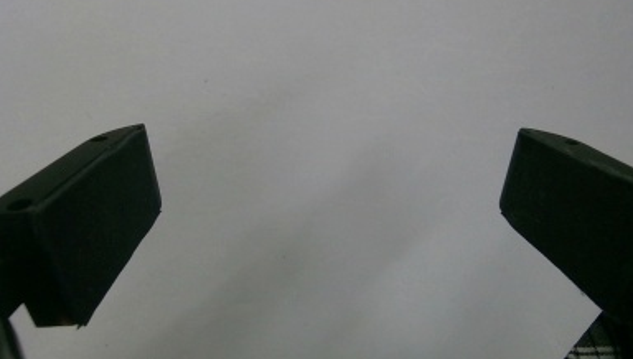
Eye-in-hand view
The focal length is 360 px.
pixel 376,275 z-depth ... 0.155 metres
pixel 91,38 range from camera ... 0.200 metres
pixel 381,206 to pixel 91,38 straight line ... 0.188 metres
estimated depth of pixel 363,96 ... 0.197 metres
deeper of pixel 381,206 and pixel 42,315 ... pixel 381,206
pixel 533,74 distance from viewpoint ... 0.213 metres
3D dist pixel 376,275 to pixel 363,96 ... 0.097 metres
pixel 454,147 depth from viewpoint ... 0.187 metres
